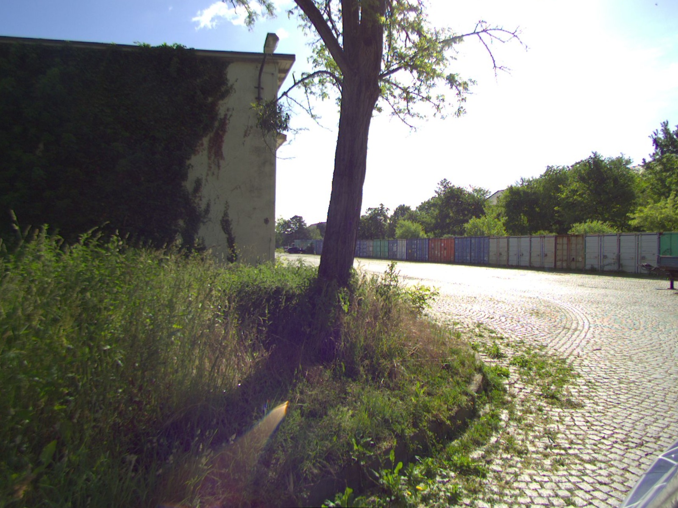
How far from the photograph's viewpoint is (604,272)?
27.3 meters

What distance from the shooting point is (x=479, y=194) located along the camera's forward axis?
73.3 m

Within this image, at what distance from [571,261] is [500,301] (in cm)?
2231

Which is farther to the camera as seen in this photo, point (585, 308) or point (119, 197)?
point (585, 308)

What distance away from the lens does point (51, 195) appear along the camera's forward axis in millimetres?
8219

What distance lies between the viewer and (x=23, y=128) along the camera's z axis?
26.8ft

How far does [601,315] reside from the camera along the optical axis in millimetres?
9755

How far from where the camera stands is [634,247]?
2637cm

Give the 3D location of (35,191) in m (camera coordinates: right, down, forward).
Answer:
(-5.97, -1.19, 8.20)

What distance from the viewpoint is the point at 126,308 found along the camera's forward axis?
3278 mm

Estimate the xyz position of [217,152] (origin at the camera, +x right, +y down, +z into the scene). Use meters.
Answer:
(-2.78, -2.23, 9.55)

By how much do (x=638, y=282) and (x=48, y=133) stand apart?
927 inches

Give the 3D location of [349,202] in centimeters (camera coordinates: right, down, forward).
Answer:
(13, -66, 556)

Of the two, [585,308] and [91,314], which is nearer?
[91,314]

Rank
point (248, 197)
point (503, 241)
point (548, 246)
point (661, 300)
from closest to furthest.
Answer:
point (248, 197) < point (661, 300) < point (548, 246) < point (503, 241)

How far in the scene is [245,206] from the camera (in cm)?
983

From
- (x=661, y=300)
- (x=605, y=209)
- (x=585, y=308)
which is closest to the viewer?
(x=585, y=308)

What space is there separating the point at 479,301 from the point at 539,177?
5423cm

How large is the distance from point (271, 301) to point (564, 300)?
1073cm

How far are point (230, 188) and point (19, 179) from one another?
13.2 ft

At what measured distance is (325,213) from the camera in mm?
5752

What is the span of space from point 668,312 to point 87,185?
13476 mm

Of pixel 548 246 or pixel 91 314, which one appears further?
pixel 548 246
